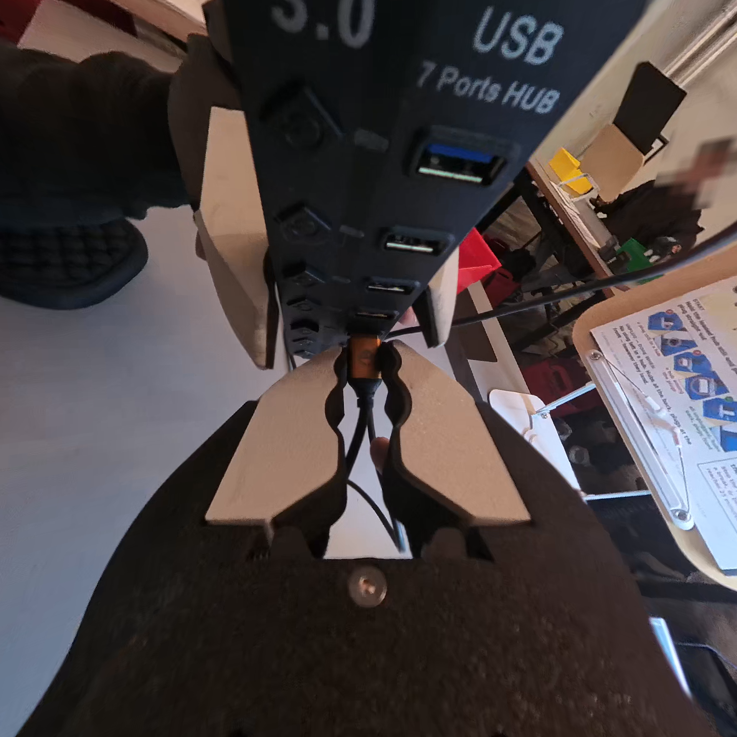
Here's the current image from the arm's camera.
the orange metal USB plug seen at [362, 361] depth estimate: 12.7 centimetres
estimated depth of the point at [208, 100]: 10.9 centimetres
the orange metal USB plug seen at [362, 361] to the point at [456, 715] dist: 10.1 centimetres
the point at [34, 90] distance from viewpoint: 18.0 centimetres
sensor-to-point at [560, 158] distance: 198.9 centimetres
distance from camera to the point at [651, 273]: 13.5 centimetres
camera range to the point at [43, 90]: 18.0 centimetres
